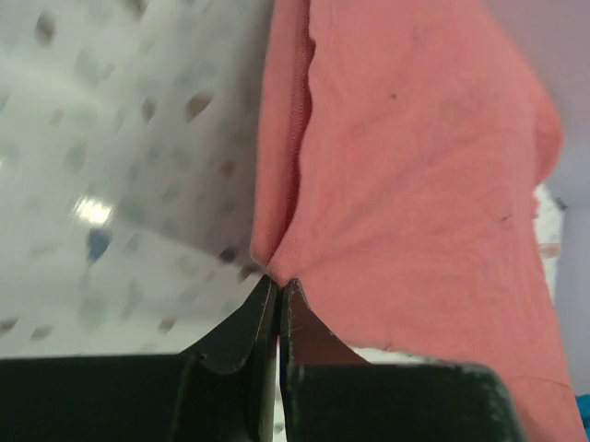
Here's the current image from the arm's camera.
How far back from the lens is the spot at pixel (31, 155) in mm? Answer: 197 mm
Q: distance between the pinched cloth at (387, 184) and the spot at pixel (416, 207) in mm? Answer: 52 mm
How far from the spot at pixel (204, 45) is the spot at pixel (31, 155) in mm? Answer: 139 mm
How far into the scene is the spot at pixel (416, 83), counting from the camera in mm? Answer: 356 mm
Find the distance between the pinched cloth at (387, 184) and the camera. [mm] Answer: 337 mm
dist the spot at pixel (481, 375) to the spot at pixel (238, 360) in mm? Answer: 46 mm
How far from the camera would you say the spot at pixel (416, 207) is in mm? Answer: 367 mm
